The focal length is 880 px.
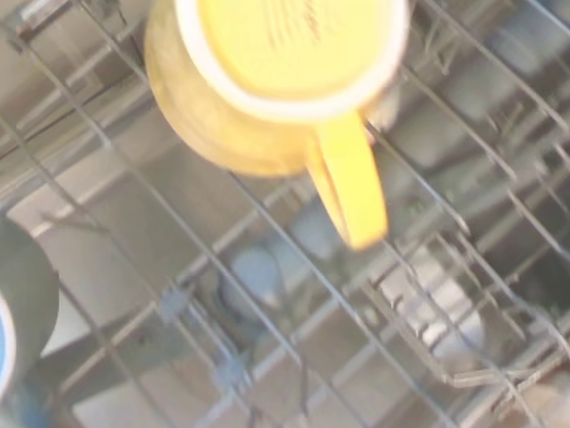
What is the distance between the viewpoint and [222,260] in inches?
16.83

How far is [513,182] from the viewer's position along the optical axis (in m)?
0.431

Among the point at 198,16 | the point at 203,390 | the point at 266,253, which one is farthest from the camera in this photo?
the point at 203,390

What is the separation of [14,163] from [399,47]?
49.9 cm

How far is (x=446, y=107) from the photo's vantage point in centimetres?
42.0

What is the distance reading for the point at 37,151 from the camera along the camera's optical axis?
0.736 m

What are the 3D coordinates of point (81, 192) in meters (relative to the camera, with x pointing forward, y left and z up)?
(0.733, 0.166, 0.017)

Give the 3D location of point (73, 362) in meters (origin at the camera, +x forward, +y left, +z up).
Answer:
(0.430, 0.103, -0.072)

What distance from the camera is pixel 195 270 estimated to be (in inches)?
16.71

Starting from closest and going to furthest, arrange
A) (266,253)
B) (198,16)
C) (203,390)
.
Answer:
(198,16), (266,253), (203,390)

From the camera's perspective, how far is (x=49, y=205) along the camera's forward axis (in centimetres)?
72.2

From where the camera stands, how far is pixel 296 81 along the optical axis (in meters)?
0.312

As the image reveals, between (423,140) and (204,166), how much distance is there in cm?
36.7

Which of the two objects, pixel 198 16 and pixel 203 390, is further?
pixel 203 390

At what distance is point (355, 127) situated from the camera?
32.8 cm

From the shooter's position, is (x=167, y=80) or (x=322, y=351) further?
(x=322, y=351)

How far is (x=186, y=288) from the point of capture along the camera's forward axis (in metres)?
0.420

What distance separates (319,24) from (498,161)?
144 millimetres

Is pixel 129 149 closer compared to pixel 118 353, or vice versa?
pixel 118 353

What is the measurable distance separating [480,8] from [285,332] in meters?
0.182

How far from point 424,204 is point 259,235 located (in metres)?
0.083

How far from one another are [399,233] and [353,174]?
95 millimetres

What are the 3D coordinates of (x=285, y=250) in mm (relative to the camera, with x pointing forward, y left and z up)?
(423, 0, -17)
